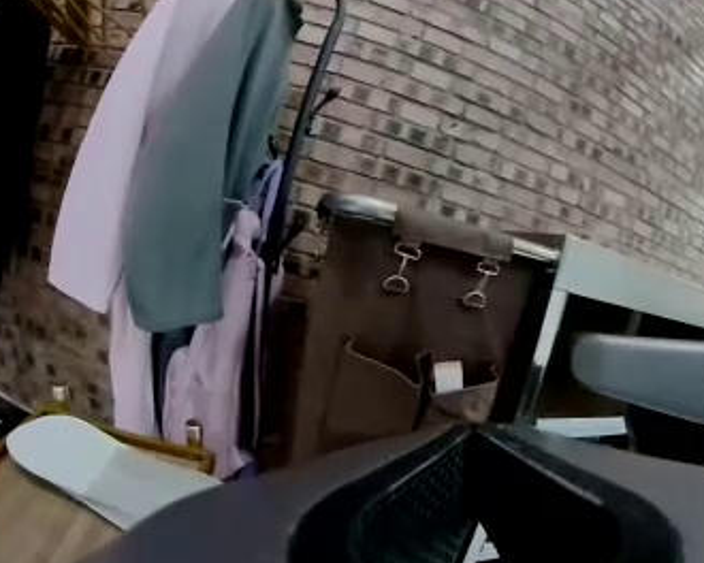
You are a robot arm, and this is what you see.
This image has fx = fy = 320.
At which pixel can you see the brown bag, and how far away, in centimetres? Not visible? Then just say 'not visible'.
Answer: x=421, y=340, 42.1 centimetres
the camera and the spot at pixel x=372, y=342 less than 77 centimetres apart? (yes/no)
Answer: yes
